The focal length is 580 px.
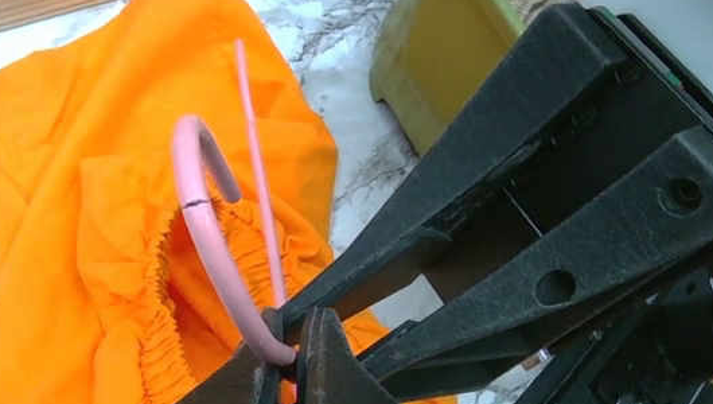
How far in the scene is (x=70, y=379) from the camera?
0.950 feet

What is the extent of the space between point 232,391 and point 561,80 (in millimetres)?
105

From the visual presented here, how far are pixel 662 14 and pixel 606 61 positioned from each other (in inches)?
1.01

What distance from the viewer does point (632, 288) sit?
0.433ft

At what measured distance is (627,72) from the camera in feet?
0.470

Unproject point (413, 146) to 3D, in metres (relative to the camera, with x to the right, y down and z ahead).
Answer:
(0.047, -0.045, 0.490)

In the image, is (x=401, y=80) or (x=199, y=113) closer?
(x=199, y=113)

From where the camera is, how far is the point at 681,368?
469mm

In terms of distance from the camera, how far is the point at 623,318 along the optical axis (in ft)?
1.591

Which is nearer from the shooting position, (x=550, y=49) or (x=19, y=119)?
(x=550, y=49)

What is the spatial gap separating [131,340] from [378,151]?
0.252 m

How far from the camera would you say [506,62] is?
151mm

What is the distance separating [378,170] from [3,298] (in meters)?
0.276

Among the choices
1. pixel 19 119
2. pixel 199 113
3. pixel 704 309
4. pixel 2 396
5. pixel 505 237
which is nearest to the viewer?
pixel 505 237

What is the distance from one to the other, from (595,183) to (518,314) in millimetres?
42

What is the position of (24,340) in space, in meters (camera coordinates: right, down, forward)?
(-0.180, 0.074, 0.300)

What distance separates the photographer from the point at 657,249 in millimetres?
126

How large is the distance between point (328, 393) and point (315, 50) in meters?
0.437

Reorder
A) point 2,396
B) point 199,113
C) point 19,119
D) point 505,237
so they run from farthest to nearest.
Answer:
point 199,113, point 19,119, point 2,396, point 505,237

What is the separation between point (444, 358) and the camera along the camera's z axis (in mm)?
148

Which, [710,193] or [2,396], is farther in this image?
[2,396]

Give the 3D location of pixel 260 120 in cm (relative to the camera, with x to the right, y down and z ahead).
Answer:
(-6.2, -5.2, 37.8)

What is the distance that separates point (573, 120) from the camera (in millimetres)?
153
